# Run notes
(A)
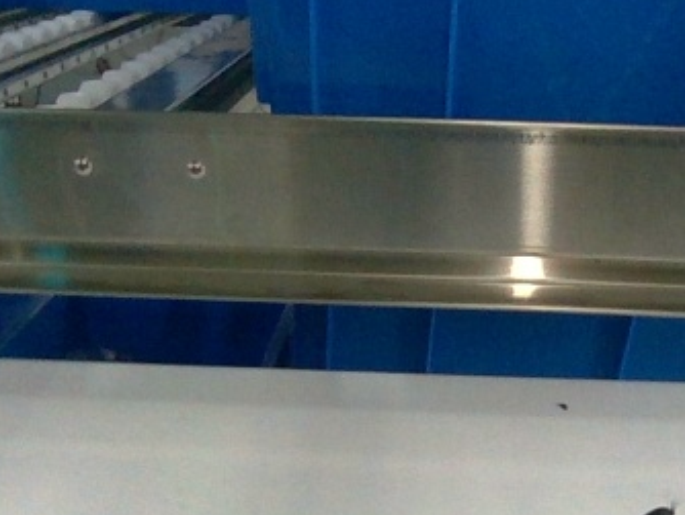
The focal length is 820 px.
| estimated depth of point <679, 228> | 0.386 m |
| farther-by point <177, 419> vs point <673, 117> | 0.082 m |
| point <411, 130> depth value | 0.379 m |
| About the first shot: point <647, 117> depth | 0.400 m |
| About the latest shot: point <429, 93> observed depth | 0.406 m |
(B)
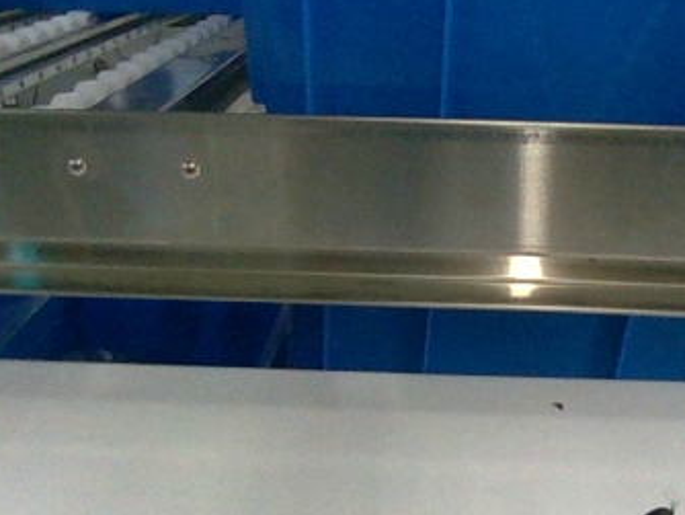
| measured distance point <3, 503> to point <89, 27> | 0.557 m |
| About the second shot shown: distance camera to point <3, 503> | 0.435 m |
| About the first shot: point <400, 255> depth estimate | 0.411 m |
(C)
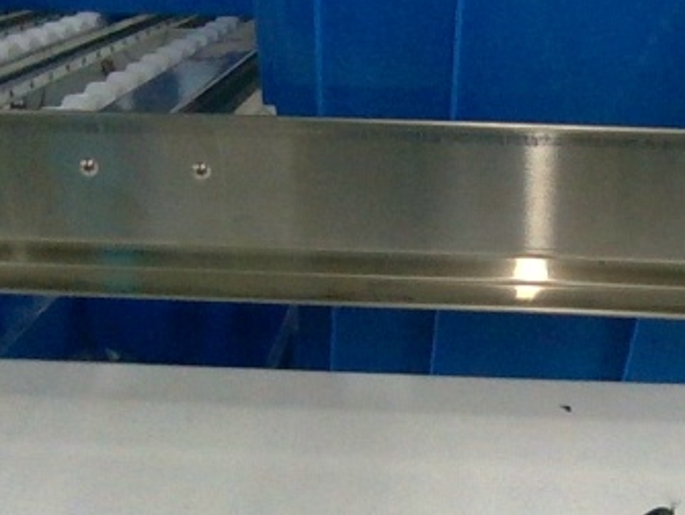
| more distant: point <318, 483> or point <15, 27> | Point <15, 27> |
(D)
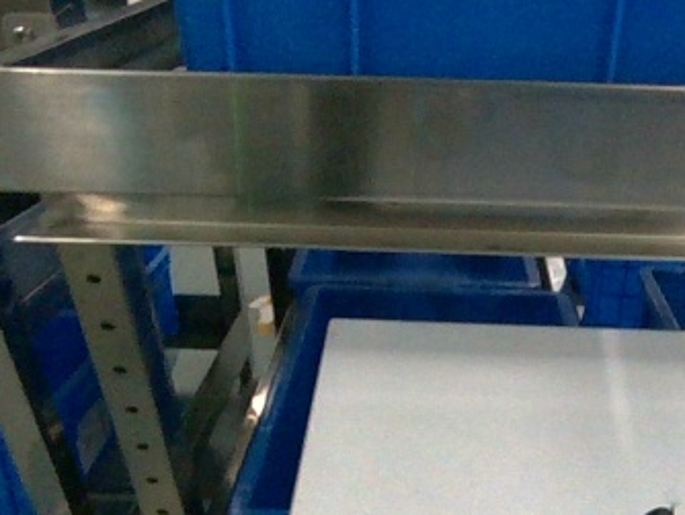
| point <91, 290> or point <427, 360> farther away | Point <91, 290> |
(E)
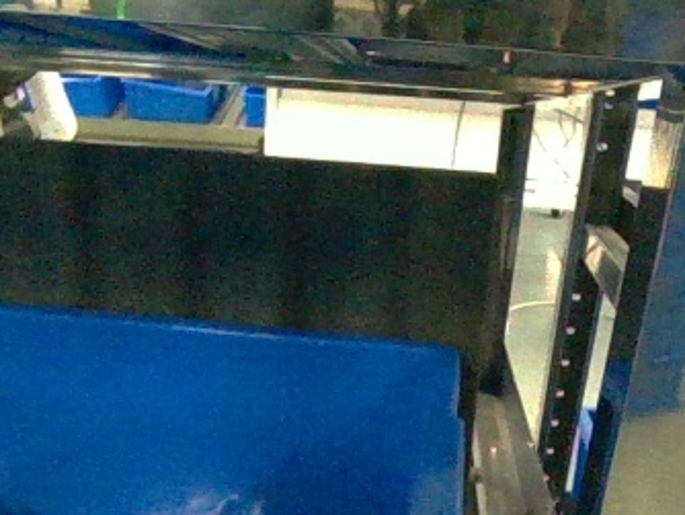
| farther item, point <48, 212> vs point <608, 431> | Point <48, 212> |
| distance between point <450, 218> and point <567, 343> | 0.481 m |
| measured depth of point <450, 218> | 0.525 m |
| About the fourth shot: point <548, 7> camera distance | 0.422 m |
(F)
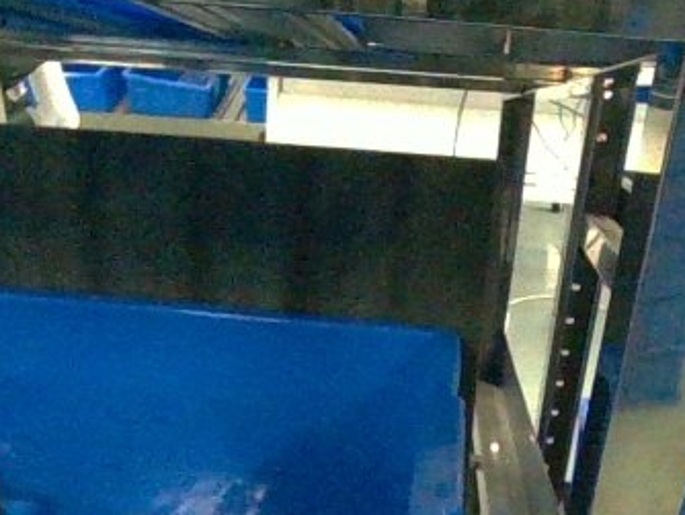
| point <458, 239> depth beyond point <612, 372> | 0.239 m |
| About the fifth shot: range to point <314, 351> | 0.536 m |
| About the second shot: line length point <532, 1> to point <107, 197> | 0.219 m |
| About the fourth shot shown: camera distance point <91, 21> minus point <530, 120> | 0.185 m |
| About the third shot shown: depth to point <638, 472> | 0.430 m |
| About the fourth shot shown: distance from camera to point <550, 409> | 0.477 m |
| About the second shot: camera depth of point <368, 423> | 0.471 m |
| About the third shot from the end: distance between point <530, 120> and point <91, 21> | 0.335 m |
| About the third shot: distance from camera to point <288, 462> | 0.449 m |
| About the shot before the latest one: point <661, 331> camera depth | 0.265 m |
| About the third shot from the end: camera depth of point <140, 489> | 0.836 m |
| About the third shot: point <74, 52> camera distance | 0.804 m |
